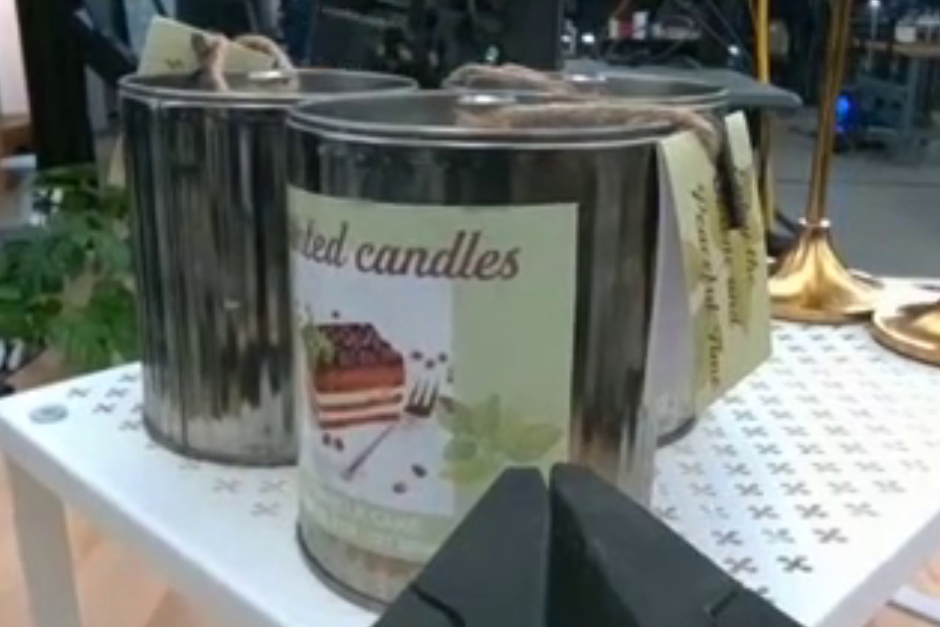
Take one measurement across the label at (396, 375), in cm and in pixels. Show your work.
Actual size ≈ 5.1 cm
Endpoints: (297, 373), (572, 381)
Size in the image = sqrt((572 - 297)^2 + (381 - 373)^2) = 275 px
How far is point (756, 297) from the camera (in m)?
0.18
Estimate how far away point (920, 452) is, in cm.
24.9
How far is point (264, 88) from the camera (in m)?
0.25
